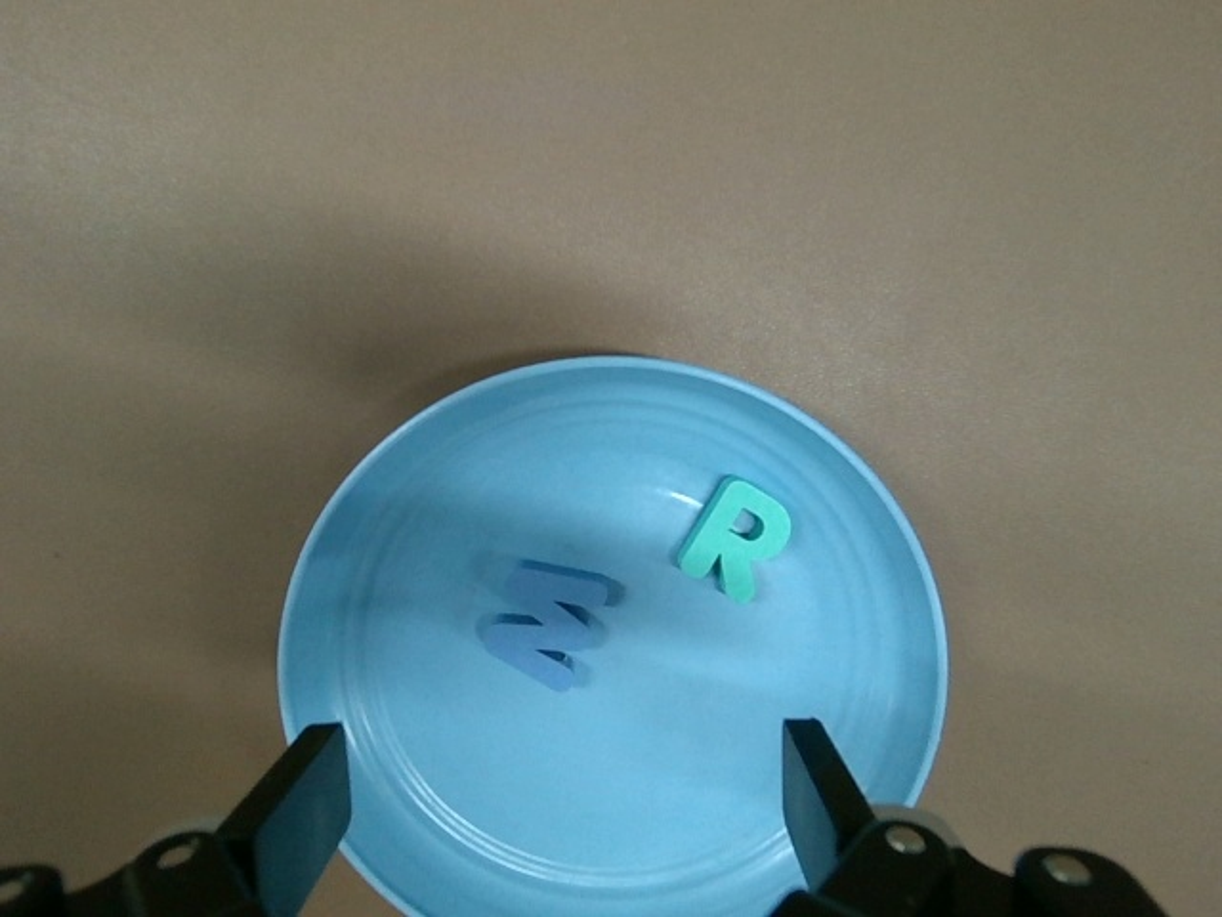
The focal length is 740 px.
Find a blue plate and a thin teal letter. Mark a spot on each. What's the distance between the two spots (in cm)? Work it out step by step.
Blue plate: pixel (566, 759), depth ≈ 24.2 cm
Thin teal letter: pixel (715, 543), depth ≈ 22.2 cm
Gap across the image ≈ 8.6 cm
Depth gap = 24.2 − 22.2 = 2.0 cm
Straight-line distance = √(gap across the image² + depth gap²) = √(8.6² + 2.0²) = 8.8 cm
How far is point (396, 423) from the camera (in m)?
0.228
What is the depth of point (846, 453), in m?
0.205
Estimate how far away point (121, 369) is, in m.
0.225
